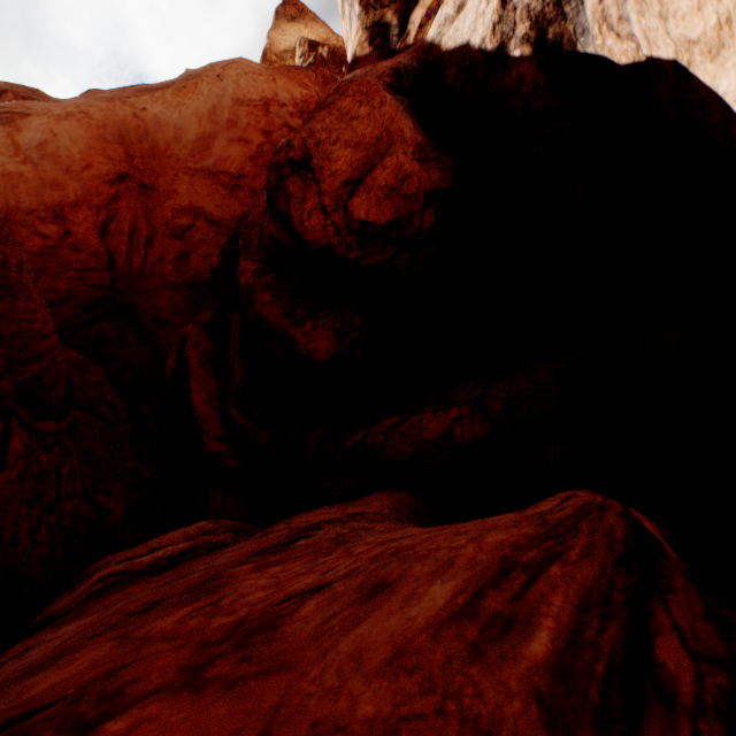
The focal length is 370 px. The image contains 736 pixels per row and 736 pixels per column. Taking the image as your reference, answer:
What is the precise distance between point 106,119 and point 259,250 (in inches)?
270

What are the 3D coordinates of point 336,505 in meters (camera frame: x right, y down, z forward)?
(-0.39, 1.70, 4.56)

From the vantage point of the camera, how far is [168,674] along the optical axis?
5.53 ft

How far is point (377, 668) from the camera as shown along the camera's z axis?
62.3 inches

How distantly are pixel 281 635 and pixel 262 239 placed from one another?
21.4 feet

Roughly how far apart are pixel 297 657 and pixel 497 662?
0.89 meters

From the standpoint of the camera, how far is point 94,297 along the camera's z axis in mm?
10656

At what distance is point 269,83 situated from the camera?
1019cm

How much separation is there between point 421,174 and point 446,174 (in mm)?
462

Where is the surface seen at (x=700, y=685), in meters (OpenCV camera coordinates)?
(1.42, 1.35, 1.57)

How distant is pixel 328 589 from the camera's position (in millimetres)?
2137

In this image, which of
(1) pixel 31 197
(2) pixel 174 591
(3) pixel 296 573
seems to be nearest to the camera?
(3) pixel 296 573

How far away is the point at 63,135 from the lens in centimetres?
913

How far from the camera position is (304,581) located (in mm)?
2314

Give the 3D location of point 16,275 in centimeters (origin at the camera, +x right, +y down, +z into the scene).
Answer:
(-441, -116, 462)

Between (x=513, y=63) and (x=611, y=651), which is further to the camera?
(x=513, y=63)

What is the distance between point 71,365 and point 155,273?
5.11 m

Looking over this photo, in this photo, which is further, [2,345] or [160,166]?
[160,166]

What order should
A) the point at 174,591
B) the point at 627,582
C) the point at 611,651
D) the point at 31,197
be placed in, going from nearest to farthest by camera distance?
the point at 611,651
the point at 627,582
the point at 174,591
the point at 31,197

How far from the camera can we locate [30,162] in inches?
353

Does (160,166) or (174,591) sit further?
(160,166)

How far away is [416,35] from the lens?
1416 centimetres

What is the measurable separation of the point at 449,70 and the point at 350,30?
16091mm
